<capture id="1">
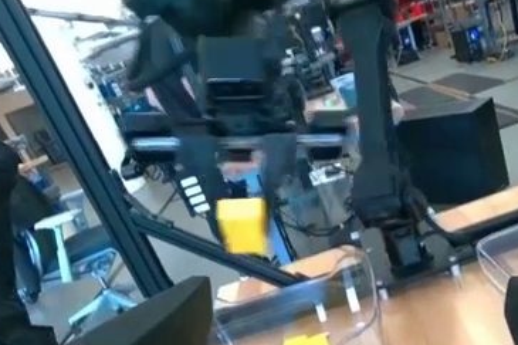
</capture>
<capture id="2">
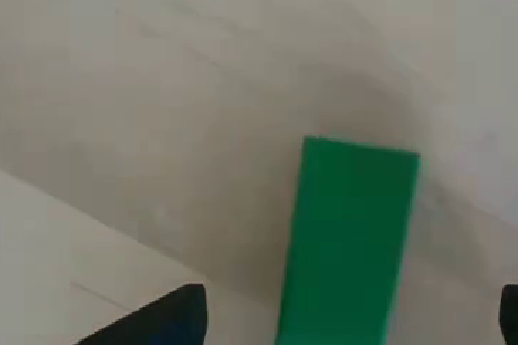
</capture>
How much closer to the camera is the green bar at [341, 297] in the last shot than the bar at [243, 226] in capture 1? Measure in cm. 23.3
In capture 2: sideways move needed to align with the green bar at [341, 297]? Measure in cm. 0.5 to the left
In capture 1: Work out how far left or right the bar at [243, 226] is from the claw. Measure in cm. 6.5 to the left
